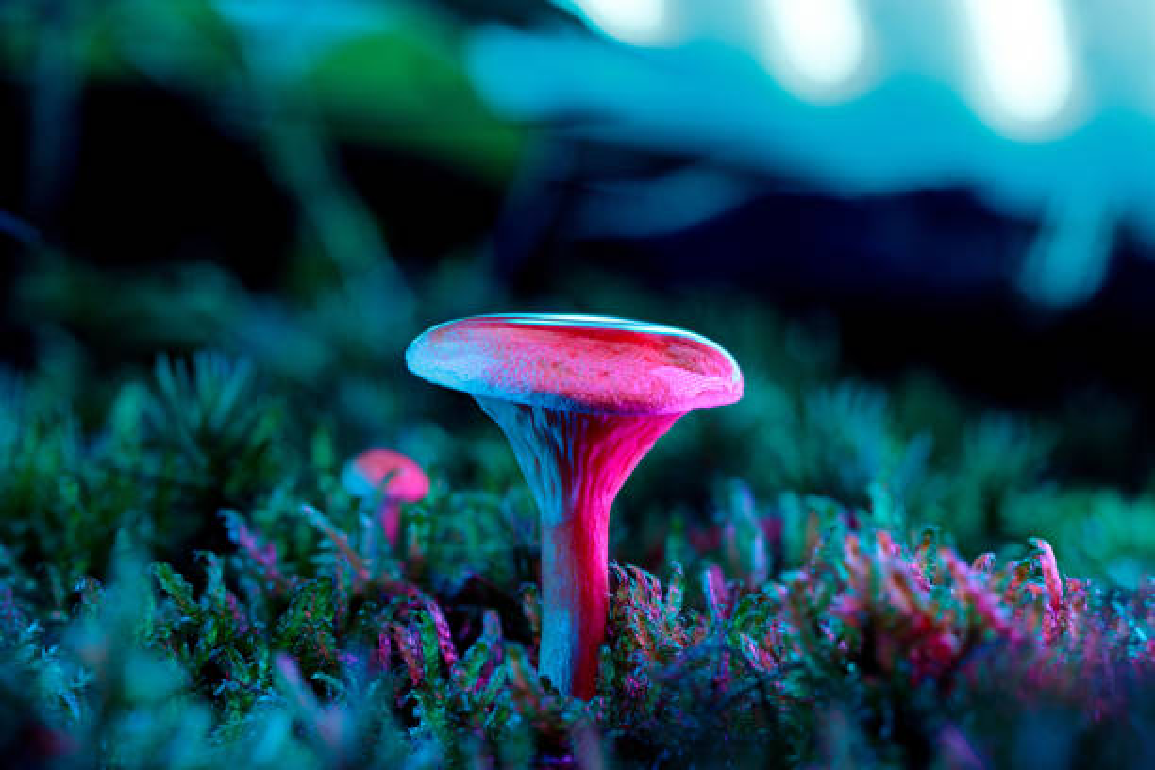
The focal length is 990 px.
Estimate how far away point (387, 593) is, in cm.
14.4
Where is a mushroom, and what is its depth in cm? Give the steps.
Position in the image: (576, 438)
Opposite edges: (572, 318), (587, 699)
Size in the image = sqrt((587 - 572)^2 + (699 - 318)^2) = 381 px
Real size: about 4.5 cm
Depth = focal length * real size / size in the image = 990 * 4.5 / 381 = 11.7 cm
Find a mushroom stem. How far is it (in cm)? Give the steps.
Position in the image: (572, 521)
Opposite edges: (576, 412), (576, 695)
Size in the image = 695 - 412 = 283 px
Real size: about 3.6 cm
Depth = focal length * real size / size in the image = 990 * 3.6 / 283 = 12.6 cm
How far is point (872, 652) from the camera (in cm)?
10.5
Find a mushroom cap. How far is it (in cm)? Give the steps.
Position in the image: (576, 363)
Opposite edges: (406, 351), (738, 378)
Size in the image = sqrt((738 - 406)^2 + (378 - 351)^2) = 333 px
Real size: about 3.8 cm
Depth = focal length * real size / size in the image = 990 * 3.8 / 333 = 11.3 cm
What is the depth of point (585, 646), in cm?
12.5
